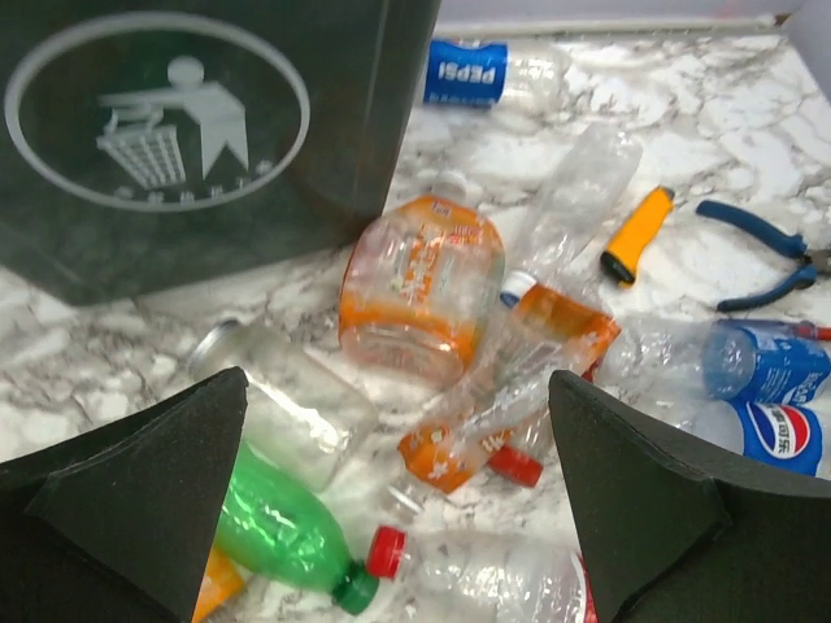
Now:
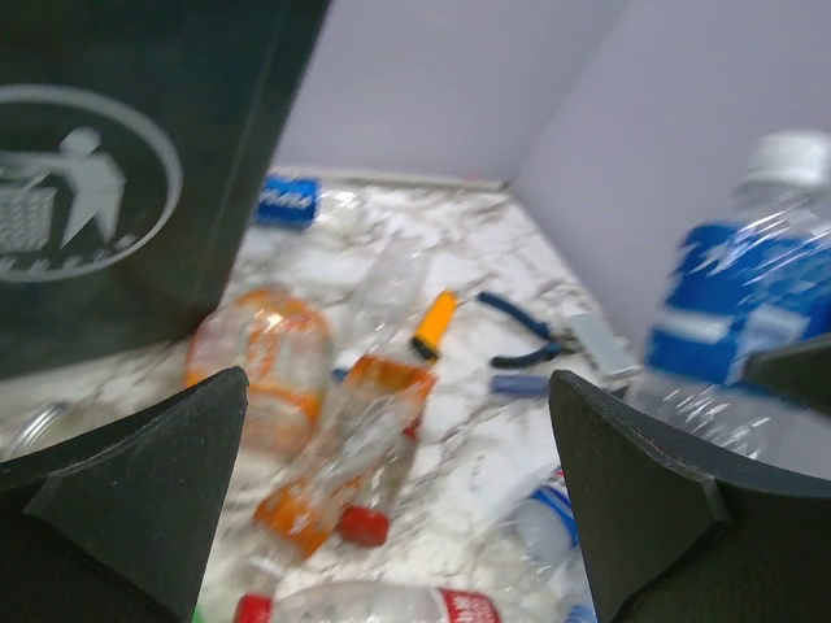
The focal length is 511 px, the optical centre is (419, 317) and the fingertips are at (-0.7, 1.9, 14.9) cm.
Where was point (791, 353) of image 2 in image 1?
out of view
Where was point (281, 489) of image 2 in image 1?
[424, 429]
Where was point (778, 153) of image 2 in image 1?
out of view
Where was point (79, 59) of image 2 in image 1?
out of view
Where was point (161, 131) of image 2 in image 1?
[269, 45]
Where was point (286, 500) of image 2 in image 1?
[427, 444]
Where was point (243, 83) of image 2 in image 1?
out of view
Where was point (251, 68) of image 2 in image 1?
out of view
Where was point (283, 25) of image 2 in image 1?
out of view
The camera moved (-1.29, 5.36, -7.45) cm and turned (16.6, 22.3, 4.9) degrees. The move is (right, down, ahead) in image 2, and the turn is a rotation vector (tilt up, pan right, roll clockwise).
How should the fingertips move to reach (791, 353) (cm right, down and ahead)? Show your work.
Match in image 1: out of view, so can't triangulate
Estimated depth ≈ 20.0 cm
Right of the camera ≈ 14.8 cm
Down from the camera ≈ 1.4 cm
Offset = (right, down, depth) - fingertips = (14.8, 1.4, 20.0) - (-0.7, 1.9, 14.9) = (15.5, -0.5, 5.1) cm
Between the fingers? no
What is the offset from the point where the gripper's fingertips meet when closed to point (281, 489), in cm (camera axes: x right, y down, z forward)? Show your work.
Match in image 1: (424, 429)
Lens distortion: small
Corrected for the turn = (424, 429) rotated by (-16.6, -22.3, -4.9) degrees = (221, 627)
Disparity in y = 627 - 489 = 138 px
Pixels from centre = 627 - 317 = 310 px
Depth = (focal length · move down - pixels from centre · move ahead) / disparity = (511 · 5.36 - 310 · (-7.45)) / 138 = (2738.96 - (-2309.5)) / 138 = 5048.46 / 138 = 36.6 cm
Right of the camera = (x - centre x) · depth / focal length = (281 - 419) · 36.6 / 511 = -9.9 cm
Down from the camera = (y - centre y) · depth / focal length = (489 - 317) · 36.6 / 511 = 12.3 cm
Offset = (right, down, depth) - fingertips = (-9.9, 12.3, 36.6) - (-0.7, 1.9, 14.9) = (-9.2, 10.4, 21.7) cm
Between the fingers? no
